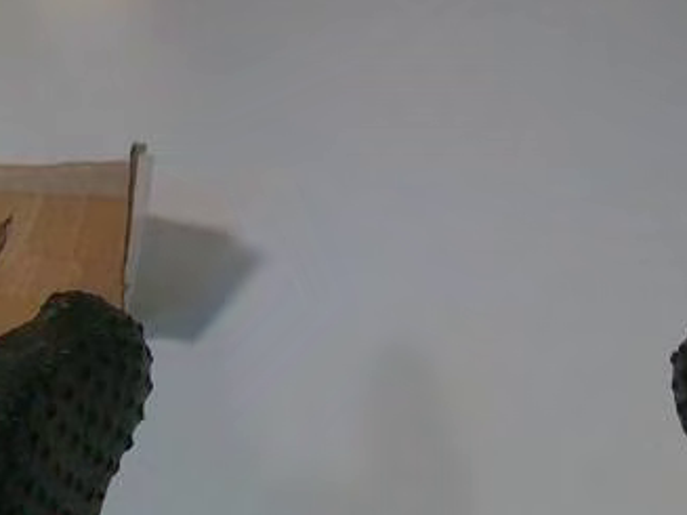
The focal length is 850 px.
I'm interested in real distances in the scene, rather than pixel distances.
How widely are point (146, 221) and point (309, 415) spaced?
0.106 metres

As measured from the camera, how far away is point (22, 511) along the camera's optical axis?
7.0 centimetres

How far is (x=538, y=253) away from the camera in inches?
8.87

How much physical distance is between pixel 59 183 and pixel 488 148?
13.8 cm

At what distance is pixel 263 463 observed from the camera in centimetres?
18.2

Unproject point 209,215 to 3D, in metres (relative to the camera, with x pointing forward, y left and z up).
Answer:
(0.267, 0.042, 0.013)

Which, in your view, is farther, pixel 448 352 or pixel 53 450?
pixel 448 352

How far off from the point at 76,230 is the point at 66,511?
18.8 cm

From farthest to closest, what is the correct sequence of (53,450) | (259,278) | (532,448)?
(259,278), (532,448), (53,450)

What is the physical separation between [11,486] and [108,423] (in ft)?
0.068

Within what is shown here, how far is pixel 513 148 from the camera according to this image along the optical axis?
0.272 metres

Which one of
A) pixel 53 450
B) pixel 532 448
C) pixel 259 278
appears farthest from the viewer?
pixel 259 278

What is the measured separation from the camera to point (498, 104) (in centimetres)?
29.8

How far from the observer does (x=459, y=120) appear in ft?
0.959

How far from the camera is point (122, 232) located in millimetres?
249

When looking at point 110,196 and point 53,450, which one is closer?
point 53,450

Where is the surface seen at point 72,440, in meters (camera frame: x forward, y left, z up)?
(0.080, 0.026, -0.017)

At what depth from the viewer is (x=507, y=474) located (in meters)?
0.170

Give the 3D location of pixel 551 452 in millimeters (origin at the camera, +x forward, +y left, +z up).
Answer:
(172, -42, -40)

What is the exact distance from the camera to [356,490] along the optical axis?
173 millimetres

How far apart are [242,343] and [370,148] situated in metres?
0.099

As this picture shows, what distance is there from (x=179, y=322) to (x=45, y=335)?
0.471ft
